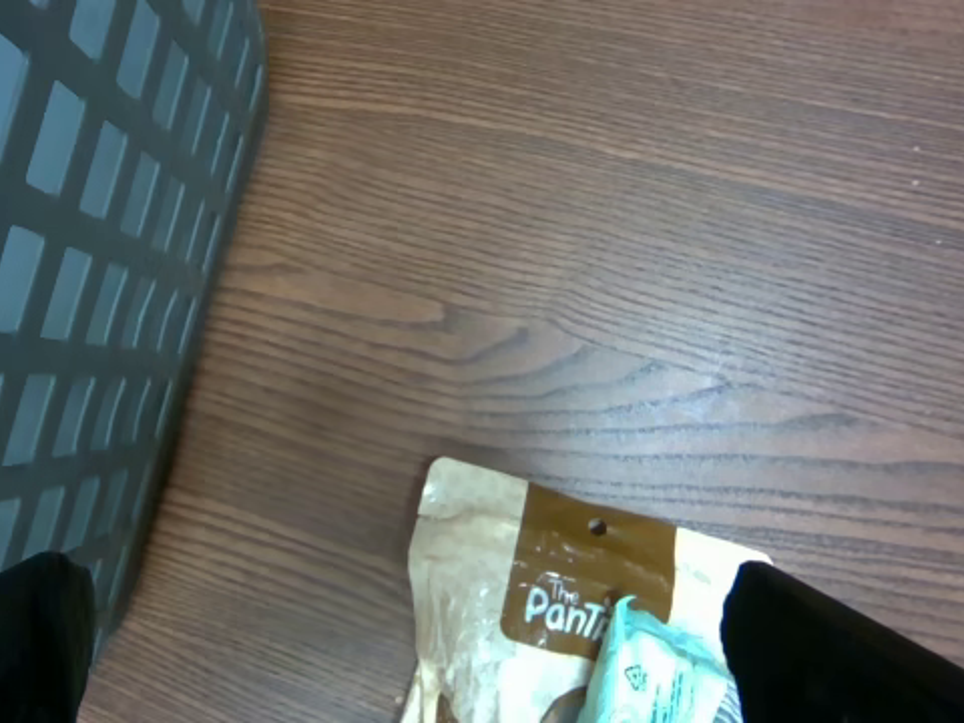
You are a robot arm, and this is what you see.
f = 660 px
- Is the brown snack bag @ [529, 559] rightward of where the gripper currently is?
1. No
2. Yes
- 2
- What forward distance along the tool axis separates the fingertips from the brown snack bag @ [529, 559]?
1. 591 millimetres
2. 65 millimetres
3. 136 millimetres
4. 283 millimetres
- 3
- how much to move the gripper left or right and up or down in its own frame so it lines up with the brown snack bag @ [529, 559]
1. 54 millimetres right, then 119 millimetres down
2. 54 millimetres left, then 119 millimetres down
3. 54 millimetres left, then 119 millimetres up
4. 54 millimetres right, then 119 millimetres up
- 1
